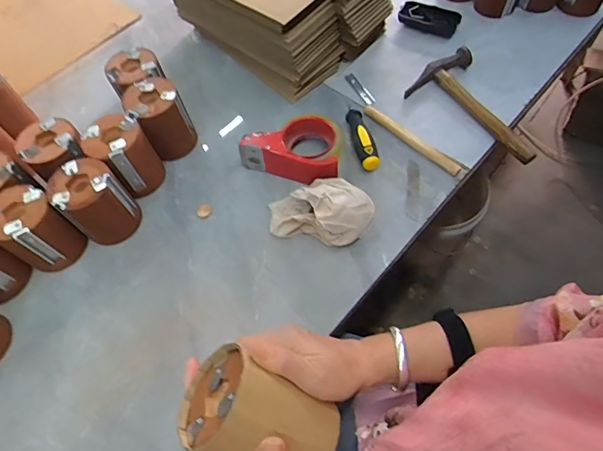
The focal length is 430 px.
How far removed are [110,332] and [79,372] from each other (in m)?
0.055

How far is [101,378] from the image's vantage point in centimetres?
54.2

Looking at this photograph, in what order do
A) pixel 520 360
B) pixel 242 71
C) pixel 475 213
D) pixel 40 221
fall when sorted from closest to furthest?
pixel 520 360 → pixel 40 221 → pixel 242 71 → pixel 475 213

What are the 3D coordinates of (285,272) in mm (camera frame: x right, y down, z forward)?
(-21, 64, 593)

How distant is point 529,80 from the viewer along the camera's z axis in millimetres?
784

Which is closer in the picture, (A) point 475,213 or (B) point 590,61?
(A) point 475,213

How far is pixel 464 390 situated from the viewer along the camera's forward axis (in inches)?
12.60

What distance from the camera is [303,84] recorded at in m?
0.721

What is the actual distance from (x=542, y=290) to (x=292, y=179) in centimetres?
98.9

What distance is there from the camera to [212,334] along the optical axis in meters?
0.559

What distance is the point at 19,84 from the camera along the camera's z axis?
2.753 feet

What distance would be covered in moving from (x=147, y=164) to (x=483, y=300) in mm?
1123

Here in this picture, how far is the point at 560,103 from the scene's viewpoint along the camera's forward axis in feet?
5.611

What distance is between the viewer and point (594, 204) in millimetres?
1466

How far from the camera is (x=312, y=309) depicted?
574 millimetres

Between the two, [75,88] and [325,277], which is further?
[75,88]

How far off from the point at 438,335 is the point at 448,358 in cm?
2.4

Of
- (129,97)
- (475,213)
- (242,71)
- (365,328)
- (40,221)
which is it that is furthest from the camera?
(365,328)

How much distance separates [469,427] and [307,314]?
308mm

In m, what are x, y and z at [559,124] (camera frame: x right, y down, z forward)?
(1.030, -0.403, 1.674)

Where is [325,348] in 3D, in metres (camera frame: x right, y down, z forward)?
(0.022, 0.114, 0.406)

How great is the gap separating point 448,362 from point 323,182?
0.299 m

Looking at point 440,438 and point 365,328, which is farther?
point 365,328
